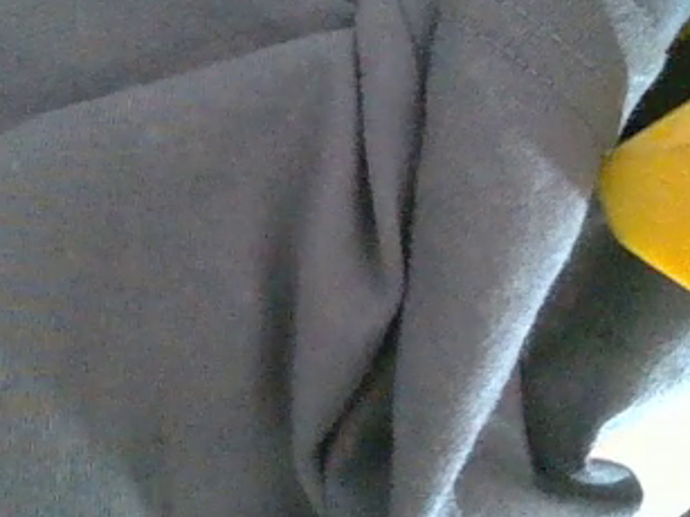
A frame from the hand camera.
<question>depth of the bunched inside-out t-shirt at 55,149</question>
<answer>approximately 5.2 in</answer>
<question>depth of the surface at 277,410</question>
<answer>approximately 5.6 in</answer>
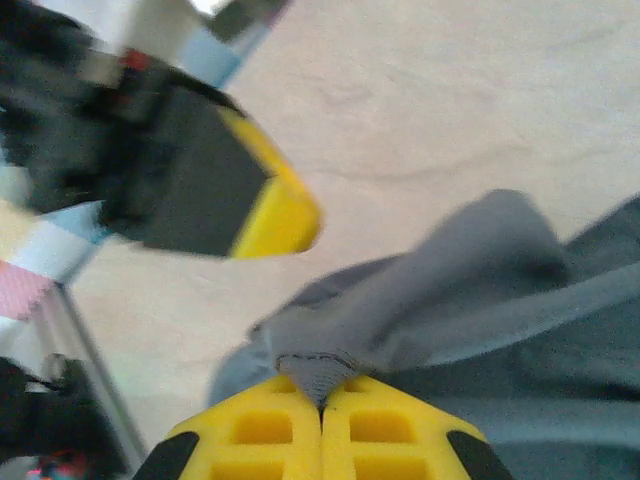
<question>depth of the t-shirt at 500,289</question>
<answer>approximately 10.5 in</answer>
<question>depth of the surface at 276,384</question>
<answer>approximately 3.2 in</answer>
